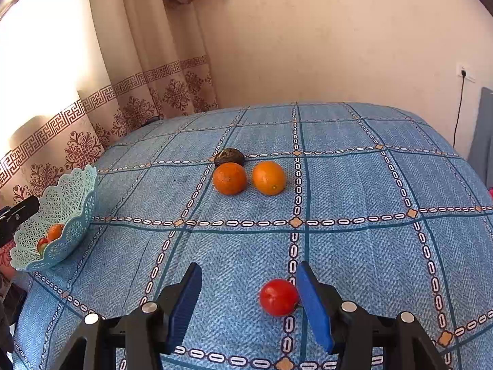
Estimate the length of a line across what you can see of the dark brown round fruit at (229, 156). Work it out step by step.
Actual size ≈ 4.0 cm
Edge pixels: (214, 157), (244, 156)
Apparent size = sqrt((244 - 214)^2 + (157 - 156)^2) = 30 px
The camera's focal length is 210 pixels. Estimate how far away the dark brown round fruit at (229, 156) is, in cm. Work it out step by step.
Distance = focal length * actual size / apparent size = 210 * 4.0 / 30 = 28.0 cm
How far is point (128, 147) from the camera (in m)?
0.433
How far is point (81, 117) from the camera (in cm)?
37.1
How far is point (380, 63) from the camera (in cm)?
69.4
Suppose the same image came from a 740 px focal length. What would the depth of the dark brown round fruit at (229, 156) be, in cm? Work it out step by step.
Distance = focal length * actual size / apparent size = 740 * 4.0 / 30 = 98.7 cm
